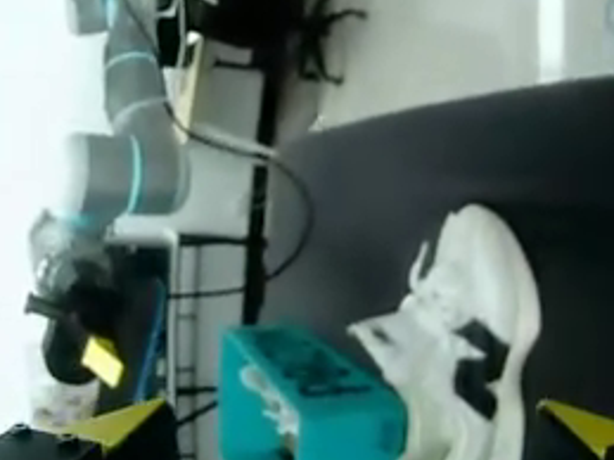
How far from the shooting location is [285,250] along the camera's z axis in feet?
3.53

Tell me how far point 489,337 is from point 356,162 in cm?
42.9

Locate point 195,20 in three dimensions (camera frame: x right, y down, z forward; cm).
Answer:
(-55.1, -99.4, 221.0)

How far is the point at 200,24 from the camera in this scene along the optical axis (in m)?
2.24

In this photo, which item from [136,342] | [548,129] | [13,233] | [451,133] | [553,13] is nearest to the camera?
[136,342]

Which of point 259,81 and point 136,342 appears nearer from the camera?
point 136,342

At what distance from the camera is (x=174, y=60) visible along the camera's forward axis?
290.3 cm

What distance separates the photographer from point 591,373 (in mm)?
375

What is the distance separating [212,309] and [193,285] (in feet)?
0.73

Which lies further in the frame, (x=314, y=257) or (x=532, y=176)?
(x=314, y=257)

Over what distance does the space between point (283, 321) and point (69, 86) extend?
2.63m

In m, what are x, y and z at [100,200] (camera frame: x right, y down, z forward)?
(-0.256, -0.035, 0.583)

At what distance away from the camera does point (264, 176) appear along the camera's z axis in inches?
137.25

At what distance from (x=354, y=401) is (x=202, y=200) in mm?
2833

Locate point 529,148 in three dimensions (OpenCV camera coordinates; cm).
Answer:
(22.2, -8.2, 46.2)

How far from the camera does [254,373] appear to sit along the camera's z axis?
0.88 metres

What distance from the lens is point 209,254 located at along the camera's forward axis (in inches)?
134.17

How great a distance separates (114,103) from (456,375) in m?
0.55

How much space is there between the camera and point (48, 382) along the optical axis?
3.06 m

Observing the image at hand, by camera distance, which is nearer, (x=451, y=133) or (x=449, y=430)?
(x=449, y=430)

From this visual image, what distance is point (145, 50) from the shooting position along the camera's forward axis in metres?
0.67

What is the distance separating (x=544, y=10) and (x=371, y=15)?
3.849ft

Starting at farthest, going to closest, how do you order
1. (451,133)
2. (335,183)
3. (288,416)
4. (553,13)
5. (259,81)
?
(259,81), (553,13), (335,183), (288,416), (451,133)
